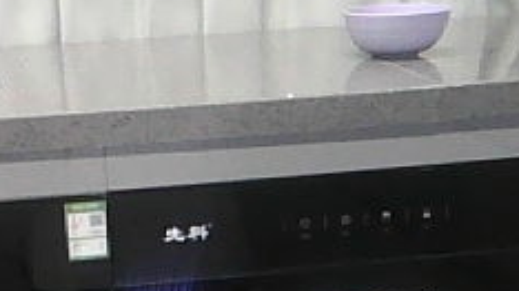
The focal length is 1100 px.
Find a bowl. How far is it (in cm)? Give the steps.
Location: (391, 32)
Endpoints: (349, 29), (442, 29)
Size in pixels = 442 - 349 = 93 px
Actual size ≈ 11.2 cm
Depth = focal length * actual size / size in pixels = 1100 * 11.2 / 93 = 132.5 cm
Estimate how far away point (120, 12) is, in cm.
174.9
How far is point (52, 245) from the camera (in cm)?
120.0
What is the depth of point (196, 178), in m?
1.194
